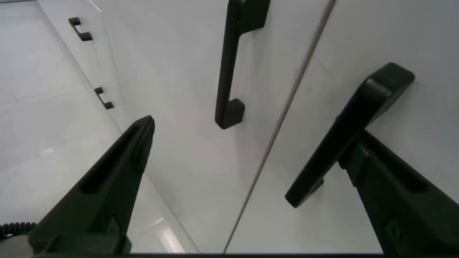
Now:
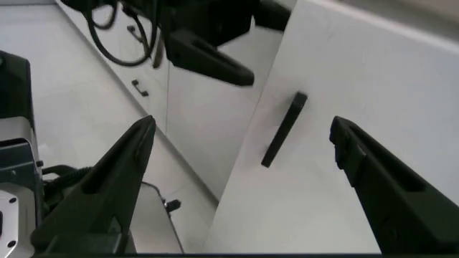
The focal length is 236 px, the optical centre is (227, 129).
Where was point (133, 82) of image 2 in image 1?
[96, 91]
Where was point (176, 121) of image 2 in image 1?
hidden
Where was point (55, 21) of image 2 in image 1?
[34, 20]
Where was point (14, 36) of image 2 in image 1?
out of view
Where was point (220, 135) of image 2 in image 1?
[183, 179]
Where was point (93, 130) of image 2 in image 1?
[58, 150]
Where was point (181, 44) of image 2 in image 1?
out of view
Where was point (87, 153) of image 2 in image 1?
[46, 182]
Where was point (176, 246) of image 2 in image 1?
out of view
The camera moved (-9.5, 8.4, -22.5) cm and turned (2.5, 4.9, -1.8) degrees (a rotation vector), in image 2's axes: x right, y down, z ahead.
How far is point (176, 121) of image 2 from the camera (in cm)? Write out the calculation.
In image 1: hidden, so can't triangulate
Depth by eye ~ 81.0 cm
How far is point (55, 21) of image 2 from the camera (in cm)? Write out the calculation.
In image 1: (34, 20)
Lens distortion: small
Corrected for the turn = (34, 20) rotated by (-2.5, -4.9, 1.8) degrees = (6, 18)
Shift in x = 6 - 55 = -49 px
Pixels from centre = 6 - 227 = -221 px
Depth = (focal length * move right - pixels from centre * move ahead) / shift = (236 * (-9.5) - (-221) * (-22.5)) / (-49) = (-2242 - 4972.5) / (-49) = -7214.5 / (-49) = 147.2 cm
